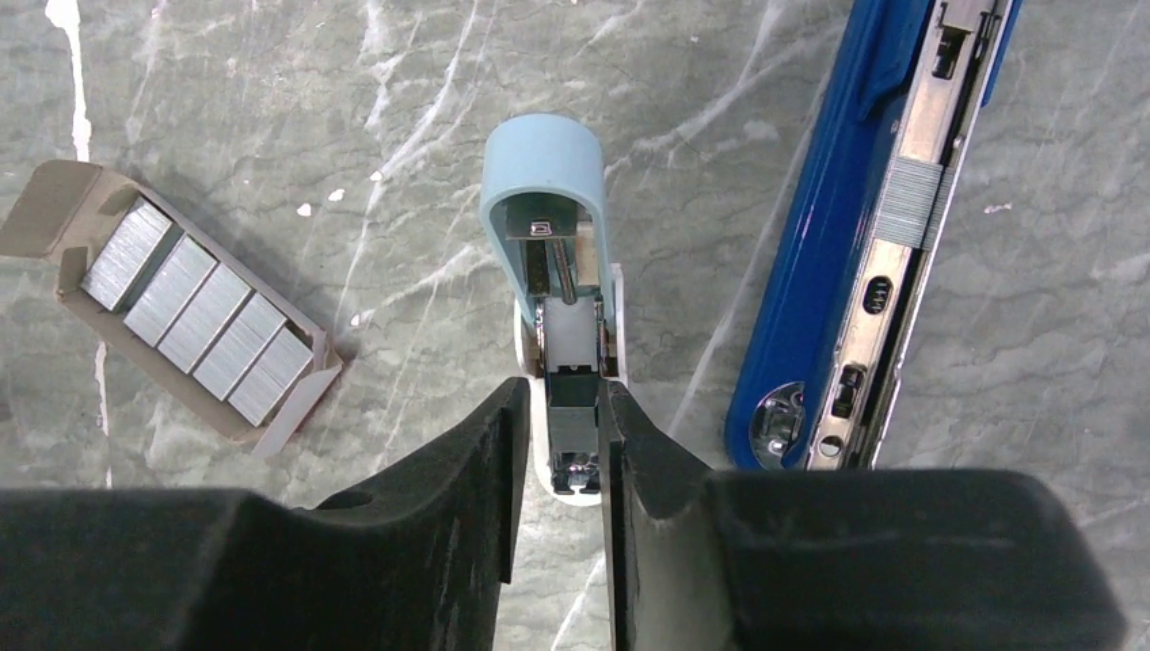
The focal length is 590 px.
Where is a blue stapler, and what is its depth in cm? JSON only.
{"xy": [920, 50], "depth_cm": 12.7}
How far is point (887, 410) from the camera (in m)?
0.132
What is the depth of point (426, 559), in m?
0.061
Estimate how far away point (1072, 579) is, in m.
0.031
